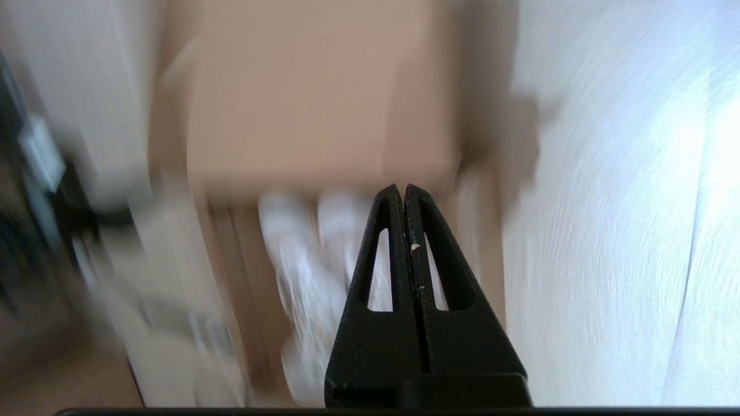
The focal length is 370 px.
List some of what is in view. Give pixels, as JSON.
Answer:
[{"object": "blurred sneakers", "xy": [329, 252]}]

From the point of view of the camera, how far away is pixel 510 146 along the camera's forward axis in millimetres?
347

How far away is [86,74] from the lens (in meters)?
0.725

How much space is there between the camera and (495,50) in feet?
1.044

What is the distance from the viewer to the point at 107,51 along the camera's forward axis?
66.1 centimetres

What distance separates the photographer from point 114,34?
2.087ft

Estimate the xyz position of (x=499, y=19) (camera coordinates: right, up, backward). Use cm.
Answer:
(10.7, 15.7, -30.4)

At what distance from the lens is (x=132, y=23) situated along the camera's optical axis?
23.51 inches

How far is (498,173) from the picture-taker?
0.361m

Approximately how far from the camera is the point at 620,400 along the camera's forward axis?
36.5 cm
